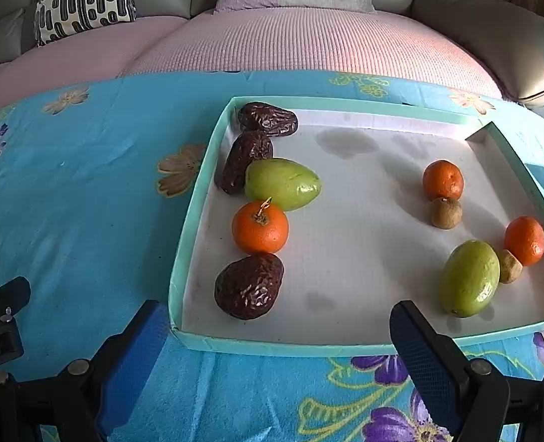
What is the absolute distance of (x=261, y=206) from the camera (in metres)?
0.189

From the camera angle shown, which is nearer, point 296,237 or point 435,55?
point 296,237

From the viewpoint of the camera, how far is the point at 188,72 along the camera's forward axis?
398mm

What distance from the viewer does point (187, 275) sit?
178 mm

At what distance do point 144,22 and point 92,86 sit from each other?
476mm

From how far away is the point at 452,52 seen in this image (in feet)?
1.546

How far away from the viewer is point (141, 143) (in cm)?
29.6

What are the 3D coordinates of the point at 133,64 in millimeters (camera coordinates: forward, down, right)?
(501, -305, -271)

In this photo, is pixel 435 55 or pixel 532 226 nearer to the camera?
pixel 532 226

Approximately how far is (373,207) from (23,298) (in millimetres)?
263

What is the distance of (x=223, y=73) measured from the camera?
39.4 cm

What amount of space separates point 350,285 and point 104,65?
2.069 ft

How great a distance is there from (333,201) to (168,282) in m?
0.135

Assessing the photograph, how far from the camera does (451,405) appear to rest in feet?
0.195

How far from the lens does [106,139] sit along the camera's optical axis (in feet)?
0.999

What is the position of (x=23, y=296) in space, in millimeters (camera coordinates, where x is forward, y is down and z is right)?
(148, 49, -163)

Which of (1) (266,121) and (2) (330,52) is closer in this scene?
(1) (266,121)
